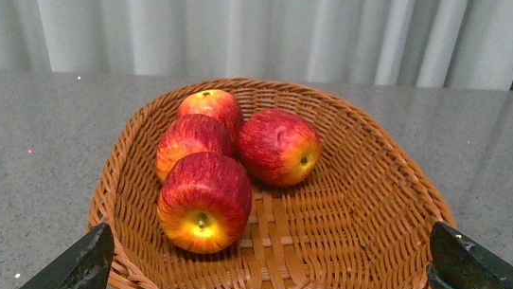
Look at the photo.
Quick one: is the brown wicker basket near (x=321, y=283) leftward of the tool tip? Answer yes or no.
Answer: No
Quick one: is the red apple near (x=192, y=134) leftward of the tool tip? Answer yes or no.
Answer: Yes
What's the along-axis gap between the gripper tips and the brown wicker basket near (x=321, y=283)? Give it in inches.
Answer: 3.9 in
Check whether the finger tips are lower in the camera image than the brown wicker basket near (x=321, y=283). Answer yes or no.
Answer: No
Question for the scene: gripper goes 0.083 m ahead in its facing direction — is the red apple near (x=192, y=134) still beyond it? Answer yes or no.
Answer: Yes
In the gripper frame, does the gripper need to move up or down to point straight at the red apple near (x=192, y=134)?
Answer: Down
